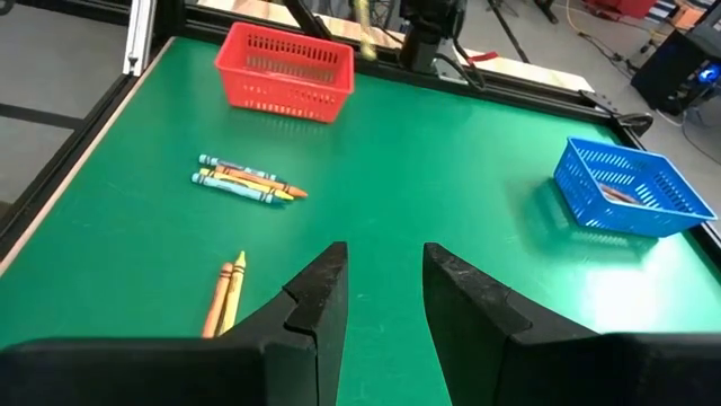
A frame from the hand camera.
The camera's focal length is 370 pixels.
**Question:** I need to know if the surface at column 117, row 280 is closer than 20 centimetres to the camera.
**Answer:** nope

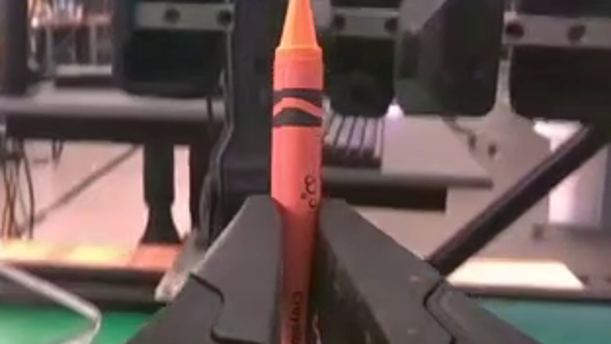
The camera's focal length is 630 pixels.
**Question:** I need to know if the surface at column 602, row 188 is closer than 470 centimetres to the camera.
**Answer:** yep

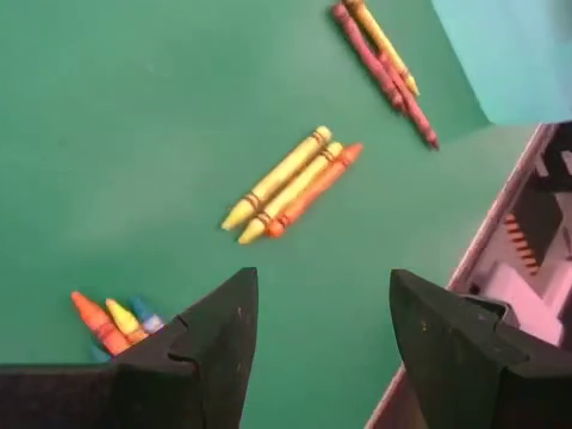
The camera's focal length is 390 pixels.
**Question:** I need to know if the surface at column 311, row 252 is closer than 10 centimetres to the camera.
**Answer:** nope

